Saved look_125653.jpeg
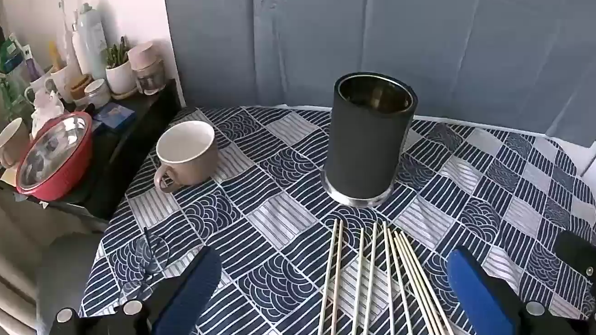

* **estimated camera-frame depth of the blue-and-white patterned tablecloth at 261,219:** 39 cm.
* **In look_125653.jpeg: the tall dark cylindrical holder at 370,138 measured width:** 10 cm.
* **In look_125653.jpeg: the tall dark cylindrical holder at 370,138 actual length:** 20 cm.
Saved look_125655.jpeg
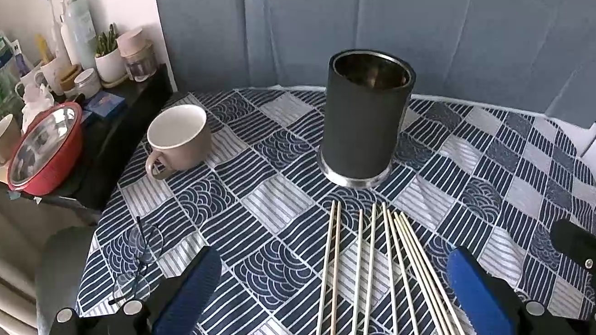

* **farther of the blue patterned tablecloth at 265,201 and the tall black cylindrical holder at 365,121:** The blue patterned tablecloth.
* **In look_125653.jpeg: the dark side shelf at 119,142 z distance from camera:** 38 cm.
